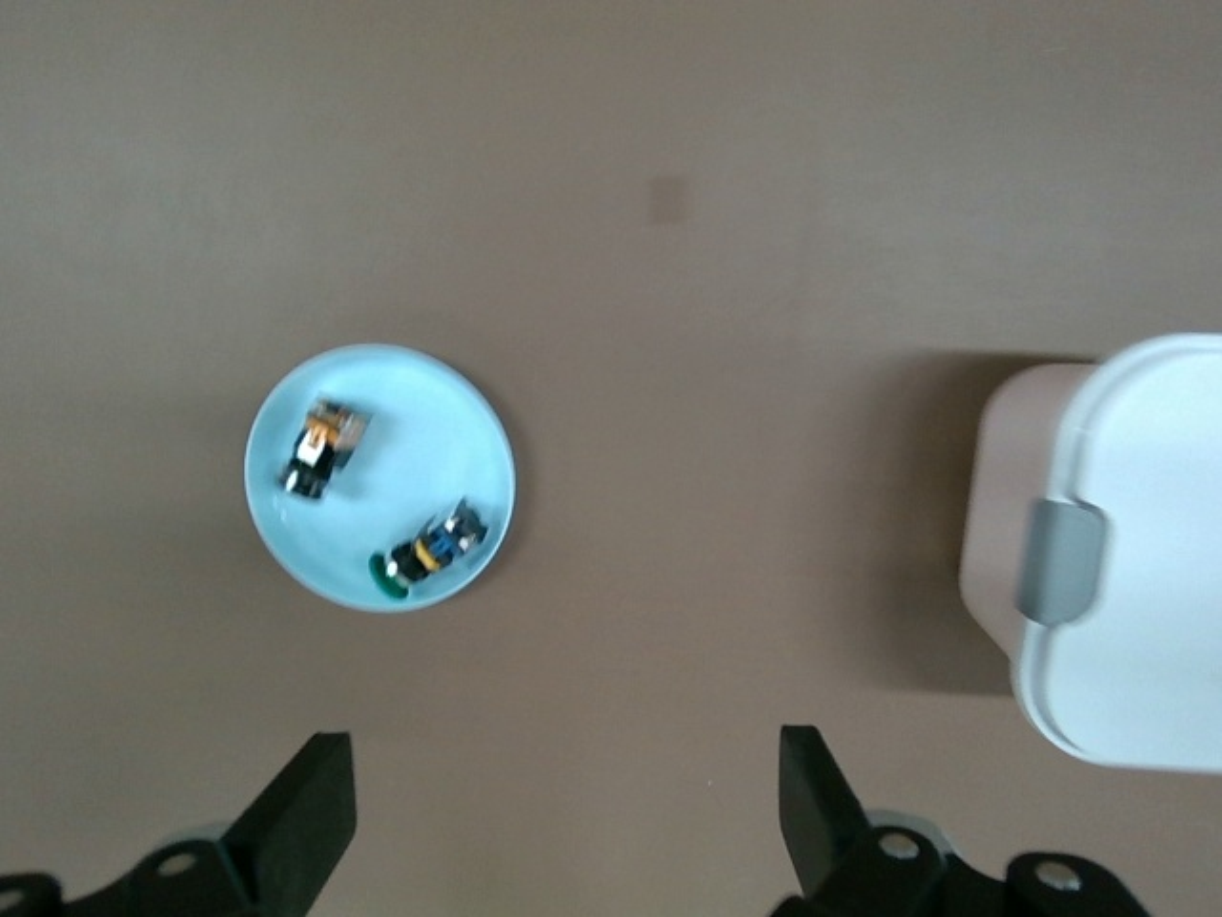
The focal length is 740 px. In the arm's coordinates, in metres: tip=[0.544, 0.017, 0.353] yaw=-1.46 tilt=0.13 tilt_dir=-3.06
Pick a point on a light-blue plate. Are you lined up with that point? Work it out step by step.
Light-blue plate: at (434, 449)
Going straight down, the gripper lands at: (603, 443)
Gap right in the image ≈ -0.119 m
Gap up in the image ≈ -0.003 m
Image right, in the arm's axes = (cos(yaw), sin(yaw)) = (cos(-1.46), sin(-1.46)) = (0.111, -0.994)
Image up, in the arm's axes = (-sin(yaw), cos(yaw)) = (0.994, 0.111)
Move = gap right × image right + gap up × image up = -0.119 × (0.111, -0.994) + (-0.003) × (0.994, 0.111) = (-0.016, 0.118) m
Goal = tip + move = (0.544, 0.017) + (-0.016, 0.118) = (0.528, 0.135) m
Length of the move = √((-0.016)² + 0.118²) = 0.119 m
Lined up (within 0.02 m)? 0.119 ≥ 0.02, so no
